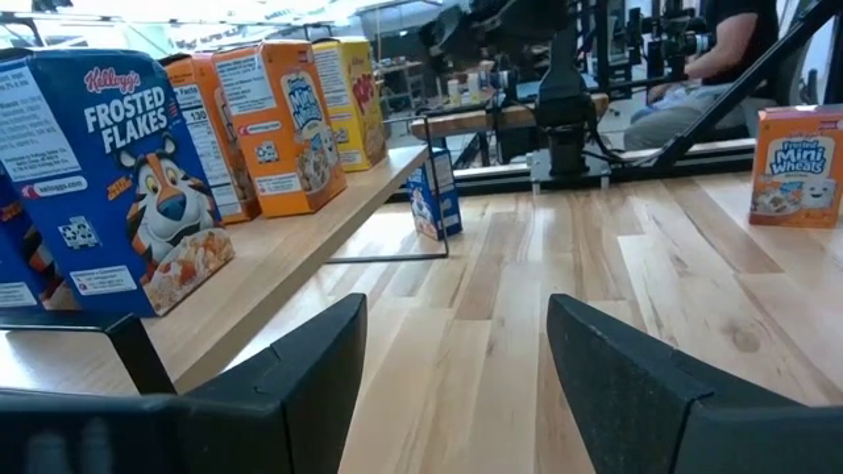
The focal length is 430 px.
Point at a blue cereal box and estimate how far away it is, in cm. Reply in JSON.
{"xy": [100, 162], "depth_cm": 18.3}
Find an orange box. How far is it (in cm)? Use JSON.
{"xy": [797, 170], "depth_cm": 44.2}
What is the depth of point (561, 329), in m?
0.097
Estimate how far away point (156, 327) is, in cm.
19.7
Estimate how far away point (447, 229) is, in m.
0.609
